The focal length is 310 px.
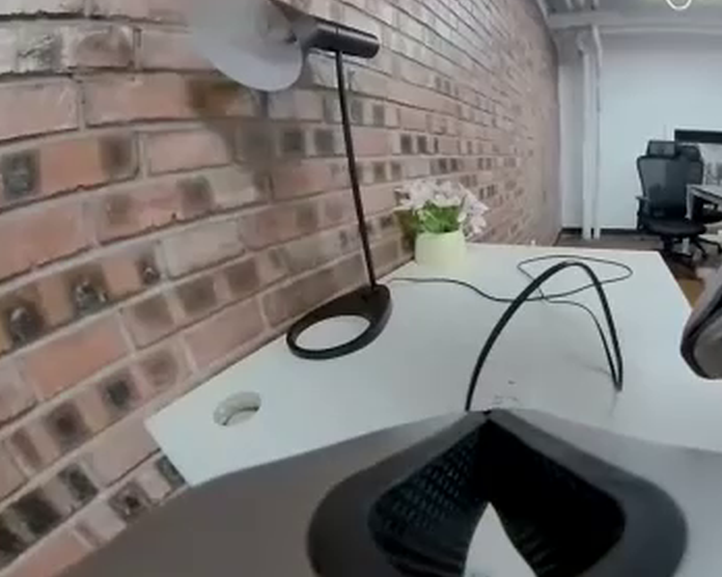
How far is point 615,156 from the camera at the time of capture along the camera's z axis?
2.452m

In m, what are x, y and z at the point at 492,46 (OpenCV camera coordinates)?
(0.485, -1.050, 1.039)

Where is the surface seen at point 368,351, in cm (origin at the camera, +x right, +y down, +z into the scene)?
(0.8, 8.5, 43.1)

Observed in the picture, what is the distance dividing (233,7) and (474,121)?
37.62 inches

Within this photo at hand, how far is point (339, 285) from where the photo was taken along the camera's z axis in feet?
2.000

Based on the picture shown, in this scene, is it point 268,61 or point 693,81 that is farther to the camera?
point 693,81

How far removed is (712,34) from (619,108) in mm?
1329

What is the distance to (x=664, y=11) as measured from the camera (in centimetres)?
128.4

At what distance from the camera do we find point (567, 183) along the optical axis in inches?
116.51

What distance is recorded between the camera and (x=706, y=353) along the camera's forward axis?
0.075 metres

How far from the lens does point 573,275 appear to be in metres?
0.510

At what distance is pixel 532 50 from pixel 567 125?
165.1 cm

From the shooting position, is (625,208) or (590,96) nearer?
(590,96)

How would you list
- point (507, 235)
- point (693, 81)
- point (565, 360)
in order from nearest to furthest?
point (565, 360) < point (507, 235) < point (693, 81)

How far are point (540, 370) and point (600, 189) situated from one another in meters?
3.588

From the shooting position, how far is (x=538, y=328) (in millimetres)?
381

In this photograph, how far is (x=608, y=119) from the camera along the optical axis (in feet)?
7.715

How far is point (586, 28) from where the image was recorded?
1869 millimetres

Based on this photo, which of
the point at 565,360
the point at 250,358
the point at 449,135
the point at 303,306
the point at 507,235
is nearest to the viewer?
the point at 565,360

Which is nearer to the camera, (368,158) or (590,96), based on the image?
(368,158)

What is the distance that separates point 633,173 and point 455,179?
10.211ft

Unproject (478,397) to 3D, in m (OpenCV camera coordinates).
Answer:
(0.112, 0.114, 0.298)

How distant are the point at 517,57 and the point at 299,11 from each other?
167.6 centimetres
